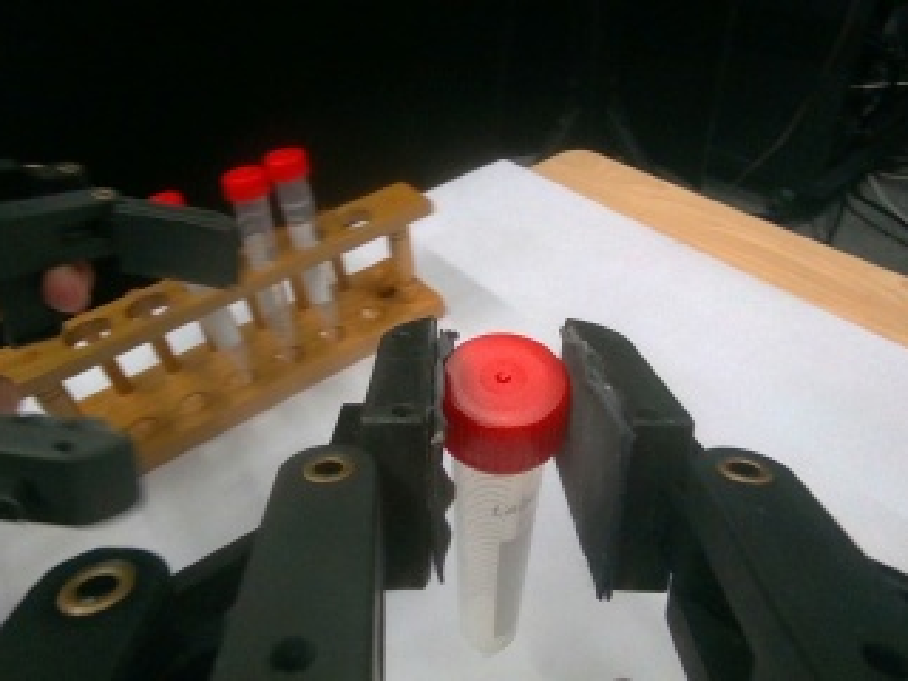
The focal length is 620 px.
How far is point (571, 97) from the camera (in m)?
1.50
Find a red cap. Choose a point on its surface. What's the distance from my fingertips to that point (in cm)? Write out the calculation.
Where the fingertips would meet: at (487, 375), depth ≈ 11.2 cm
Red cap: at (503, 373), depth ≈ 8.0 cm
Forward = object depth − fingertip depth = 8.0 − 11.2 = -3.2 cm
Right of the fingertips ≈ 0.0 cm
Down from the fingertips ≈ -0.2 cm
Distance = √(forward² + right² + down²) = √((-3.2)² + 0.0² + (-0.2)²) = 3.2 cm
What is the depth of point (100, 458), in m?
0.12
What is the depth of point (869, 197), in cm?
159.4
